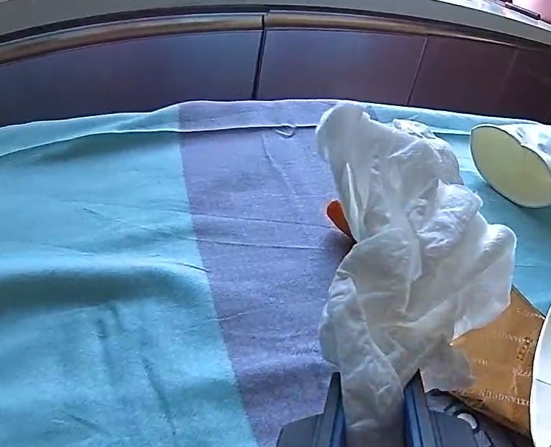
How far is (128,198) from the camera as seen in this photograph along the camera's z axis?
25.9cm

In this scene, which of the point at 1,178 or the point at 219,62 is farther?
the point at 219,62

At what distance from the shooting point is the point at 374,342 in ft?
0.347

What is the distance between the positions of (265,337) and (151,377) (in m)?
0.054

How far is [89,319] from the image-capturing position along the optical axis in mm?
188

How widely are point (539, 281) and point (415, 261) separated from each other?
0.600 feet

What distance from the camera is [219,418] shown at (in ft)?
0.518

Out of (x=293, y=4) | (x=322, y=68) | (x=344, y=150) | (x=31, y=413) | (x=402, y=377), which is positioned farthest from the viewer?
(x=322, y=68)

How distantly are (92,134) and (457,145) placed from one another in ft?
0.999

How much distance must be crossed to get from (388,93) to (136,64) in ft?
1.516

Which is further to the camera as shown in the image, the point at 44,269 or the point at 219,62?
the point at 219,62

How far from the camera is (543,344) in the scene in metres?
0.168

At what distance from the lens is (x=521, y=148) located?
0.970 feet

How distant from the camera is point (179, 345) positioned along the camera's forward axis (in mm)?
183

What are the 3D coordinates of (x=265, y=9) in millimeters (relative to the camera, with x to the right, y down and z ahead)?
(-28, -303, 578)

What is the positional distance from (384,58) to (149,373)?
27.38 inches

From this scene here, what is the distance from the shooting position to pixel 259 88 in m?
0.645

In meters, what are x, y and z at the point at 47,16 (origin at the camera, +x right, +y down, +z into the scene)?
(-0.278, -0.243, 0.426)

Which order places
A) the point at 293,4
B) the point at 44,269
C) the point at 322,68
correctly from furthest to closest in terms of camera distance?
the point at 322,68, the point at 293,4, the point at 44,269

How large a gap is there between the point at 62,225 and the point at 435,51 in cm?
75.8

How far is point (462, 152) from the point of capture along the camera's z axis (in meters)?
0.362

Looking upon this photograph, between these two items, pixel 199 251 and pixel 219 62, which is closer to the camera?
pixel 199 251

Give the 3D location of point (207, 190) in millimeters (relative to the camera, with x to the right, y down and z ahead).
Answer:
(-42, -20, 271)
